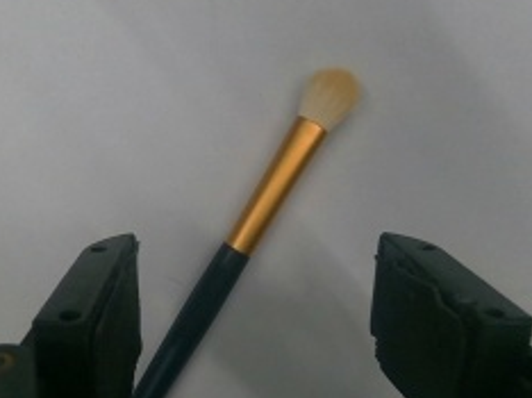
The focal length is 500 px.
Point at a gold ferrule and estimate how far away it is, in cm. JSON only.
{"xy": [305, 135], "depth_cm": 11.5}
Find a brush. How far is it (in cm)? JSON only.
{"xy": [333, 94], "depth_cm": 11.4}
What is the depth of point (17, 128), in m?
0.123
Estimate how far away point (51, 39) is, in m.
0.121
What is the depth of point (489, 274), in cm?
12.3
